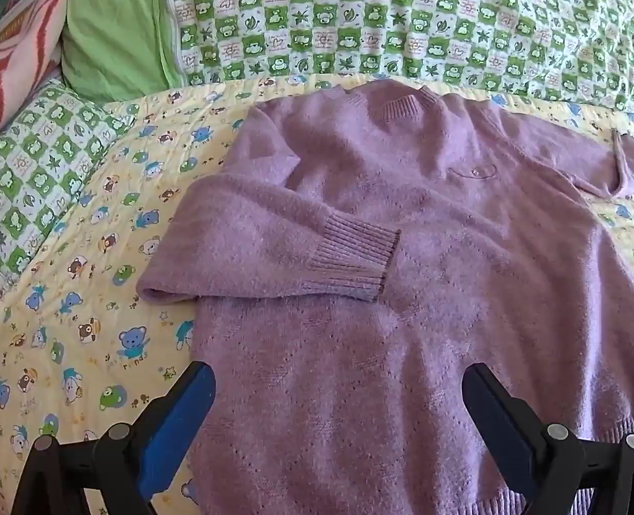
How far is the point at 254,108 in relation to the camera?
387mm

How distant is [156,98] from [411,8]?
46.0 cm

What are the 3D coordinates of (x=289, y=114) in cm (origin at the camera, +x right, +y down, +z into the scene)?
(-3.7, -18.3, 37.3)

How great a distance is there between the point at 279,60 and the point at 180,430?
549 mm

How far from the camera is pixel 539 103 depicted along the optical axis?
45.8 centimetres

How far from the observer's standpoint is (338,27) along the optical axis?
0.405m

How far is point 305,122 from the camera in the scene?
14.13 inches

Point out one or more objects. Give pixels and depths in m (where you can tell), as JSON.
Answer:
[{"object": "yellow cartoon quilt", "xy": [89, 341]}, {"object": "purple sweater", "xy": [344, 250]}, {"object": "checked quilt", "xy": [395, 9], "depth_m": 0.393}]

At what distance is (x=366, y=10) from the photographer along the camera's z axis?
0.381m

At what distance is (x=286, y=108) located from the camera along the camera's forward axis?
0.382 metres

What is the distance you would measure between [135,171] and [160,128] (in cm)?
8.8

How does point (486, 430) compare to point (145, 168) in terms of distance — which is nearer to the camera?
point (486, 430)

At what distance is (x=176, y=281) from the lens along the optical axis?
0.747ft

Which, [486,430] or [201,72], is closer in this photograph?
[486,430]

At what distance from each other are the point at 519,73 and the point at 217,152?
0.570 metres

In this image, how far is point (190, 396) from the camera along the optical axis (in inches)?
3.29

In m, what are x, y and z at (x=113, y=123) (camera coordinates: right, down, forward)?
(-0.330, -0.216, 0.392)

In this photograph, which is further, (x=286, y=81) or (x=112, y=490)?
(x=286, y=81)
